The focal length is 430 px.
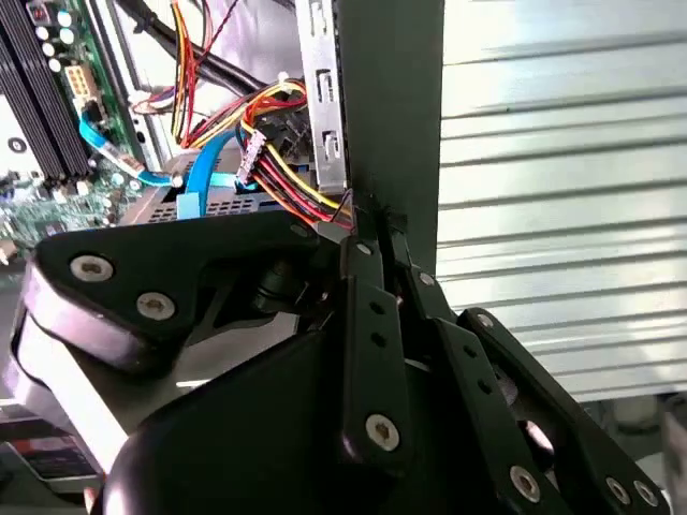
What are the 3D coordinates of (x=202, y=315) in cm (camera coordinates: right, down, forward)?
(-3.1, 1.3, 9.3)

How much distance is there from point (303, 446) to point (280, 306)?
0.163 feet

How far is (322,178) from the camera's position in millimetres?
172

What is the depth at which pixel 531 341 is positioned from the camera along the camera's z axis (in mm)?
467

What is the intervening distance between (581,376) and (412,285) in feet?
1.569

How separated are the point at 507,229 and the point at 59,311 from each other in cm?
37.9

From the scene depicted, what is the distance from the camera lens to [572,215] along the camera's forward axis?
0.384 m

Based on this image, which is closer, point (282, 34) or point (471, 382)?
point (471, 382)

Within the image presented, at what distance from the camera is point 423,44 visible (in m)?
0.142

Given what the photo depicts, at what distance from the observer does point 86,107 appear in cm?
27.5

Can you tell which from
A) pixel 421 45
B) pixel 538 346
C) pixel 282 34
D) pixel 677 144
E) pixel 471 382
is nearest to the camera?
pixel 471 382

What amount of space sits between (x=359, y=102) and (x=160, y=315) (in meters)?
0.110

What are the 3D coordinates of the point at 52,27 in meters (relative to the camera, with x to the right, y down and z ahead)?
(-0.182, -0.143, 0.263)

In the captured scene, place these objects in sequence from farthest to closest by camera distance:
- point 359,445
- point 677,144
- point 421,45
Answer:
1. point 677,144
2. point 421,45
3. point 359,445

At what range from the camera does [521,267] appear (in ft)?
1.356

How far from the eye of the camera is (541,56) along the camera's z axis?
0.309 m

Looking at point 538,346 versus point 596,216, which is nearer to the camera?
point 596,216

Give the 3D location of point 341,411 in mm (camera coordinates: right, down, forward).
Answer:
(0, 24, 66)

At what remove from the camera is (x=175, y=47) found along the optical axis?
0.241 metres

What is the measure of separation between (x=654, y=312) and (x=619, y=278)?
0.237 ft

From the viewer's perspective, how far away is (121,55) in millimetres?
284

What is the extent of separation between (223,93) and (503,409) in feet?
0.938

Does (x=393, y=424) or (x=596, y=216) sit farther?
(x=596, y=216)
